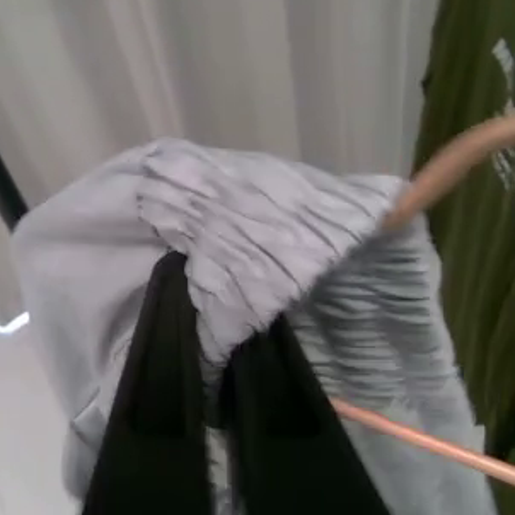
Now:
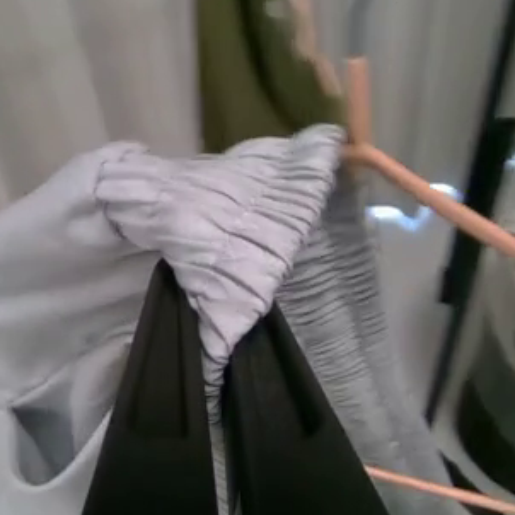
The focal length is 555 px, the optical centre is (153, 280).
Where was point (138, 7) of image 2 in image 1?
out of view
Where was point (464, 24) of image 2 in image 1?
out of view
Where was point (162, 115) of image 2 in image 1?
[354, 13]
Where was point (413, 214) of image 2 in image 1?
out of view
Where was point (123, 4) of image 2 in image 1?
out of view
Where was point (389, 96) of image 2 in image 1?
out of view
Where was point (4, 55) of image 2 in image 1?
out of view
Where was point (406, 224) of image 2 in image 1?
out of view
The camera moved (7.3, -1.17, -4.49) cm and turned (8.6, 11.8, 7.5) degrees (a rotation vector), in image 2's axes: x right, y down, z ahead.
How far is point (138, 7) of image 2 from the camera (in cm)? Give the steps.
Match in image 1: out of view, so can't triangulate
Depth by eye ≈ 102.4 cm
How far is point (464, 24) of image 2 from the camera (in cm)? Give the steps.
Match in image 1: out of view, so can't triangulate
Depth by eye ≈ 127.7 cm
